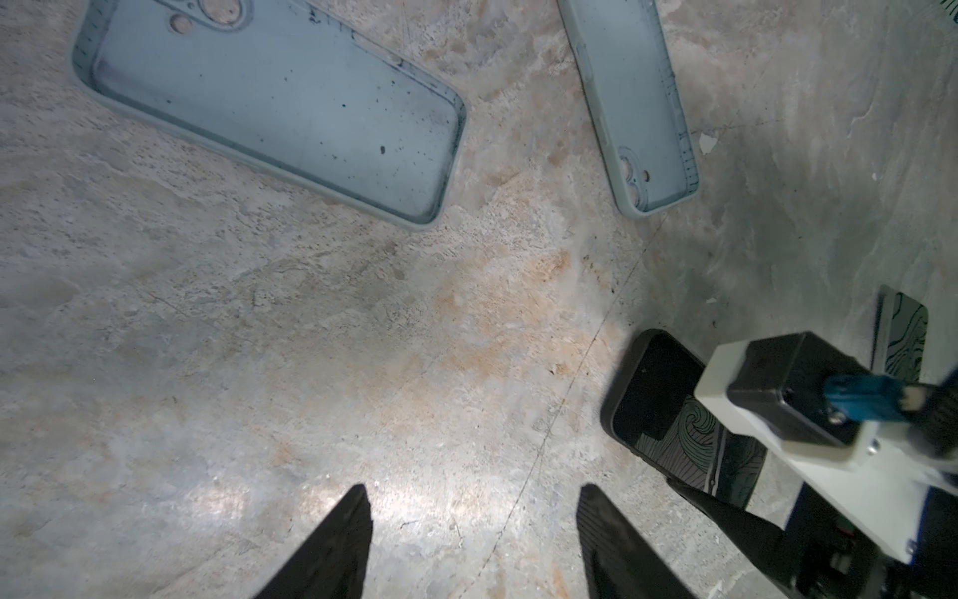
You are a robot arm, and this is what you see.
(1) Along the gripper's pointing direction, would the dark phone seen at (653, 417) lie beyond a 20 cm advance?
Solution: no
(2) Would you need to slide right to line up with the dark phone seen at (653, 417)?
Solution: yes
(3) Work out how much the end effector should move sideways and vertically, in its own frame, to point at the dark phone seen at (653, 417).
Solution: 12.1 cm right; 7.0 cm down
